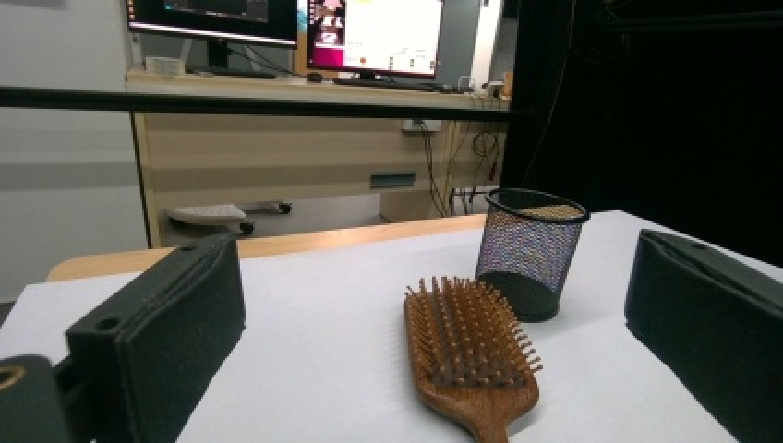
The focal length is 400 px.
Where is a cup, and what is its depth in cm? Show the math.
Location: (534, 222)
Edges: (482, 240), (568, 268)
Span in pixels = sqrt((568 - 482)**2 + (268 - 240)**2) = 90 px
Actual span ~ 7.6 cm
Distance from the camera = focal length * actual span / span in pixels = 400 * 7.6 / 90 = 33.8 cm
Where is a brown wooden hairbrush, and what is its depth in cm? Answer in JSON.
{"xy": [473, 364], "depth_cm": 25.0}
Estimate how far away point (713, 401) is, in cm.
7.0
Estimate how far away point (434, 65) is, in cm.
187.8
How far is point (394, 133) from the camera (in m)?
1.622
